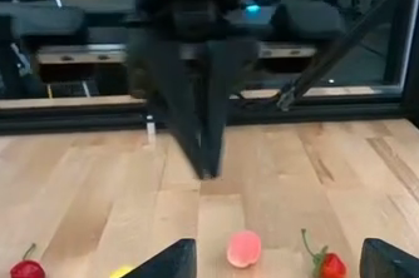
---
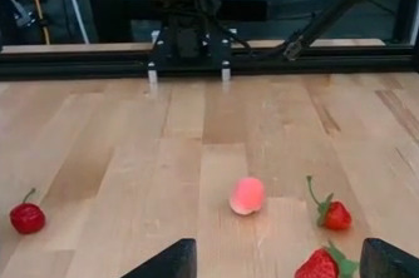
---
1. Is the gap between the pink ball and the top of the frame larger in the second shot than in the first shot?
no
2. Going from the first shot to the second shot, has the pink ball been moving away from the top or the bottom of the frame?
the bottom
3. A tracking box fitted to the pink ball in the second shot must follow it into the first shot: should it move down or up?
down
